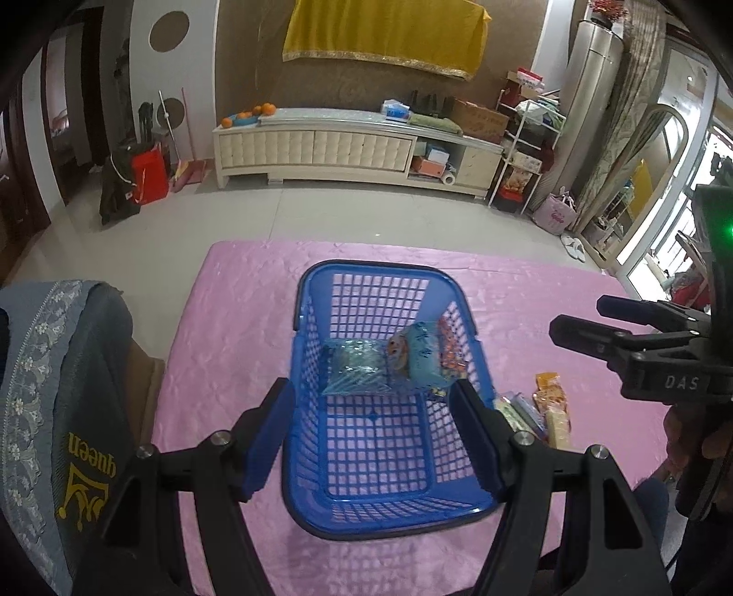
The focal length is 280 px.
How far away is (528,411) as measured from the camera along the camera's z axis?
0.330m

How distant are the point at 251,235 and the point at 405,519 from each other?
1260mm

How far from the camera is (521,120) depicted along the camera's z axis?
48.53 inches

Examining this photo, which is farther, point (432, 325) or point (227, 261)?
point (227, 261)

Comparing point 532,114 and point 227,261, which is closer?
point 227,261

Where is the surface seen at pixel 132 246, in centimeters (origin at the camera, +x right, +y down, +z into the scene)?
(-122.4, -31.3, 103.4)

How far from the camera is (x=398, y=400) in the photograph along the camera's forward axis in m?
0.345

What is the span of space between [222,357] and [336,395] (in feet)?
0.540

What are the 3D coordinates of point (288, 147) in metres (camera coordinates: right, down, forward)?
(-0.446, -0.867, 1.307)

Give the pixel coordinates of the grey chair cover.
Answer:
[69,404]

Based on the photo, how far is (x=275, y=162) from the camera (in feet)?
4.473

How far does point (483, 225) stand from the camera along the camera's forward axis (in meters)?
1.532

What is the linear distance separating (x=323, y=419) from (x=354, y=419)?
0.037 m

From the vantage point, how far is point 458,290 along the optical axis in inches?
12.09

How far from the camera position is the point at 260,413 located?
83 mm

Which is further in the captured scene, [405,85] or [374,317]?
[405,85]

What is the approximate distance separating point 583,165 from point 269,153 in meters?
2.098

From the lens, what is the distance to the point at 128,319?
1.555ft
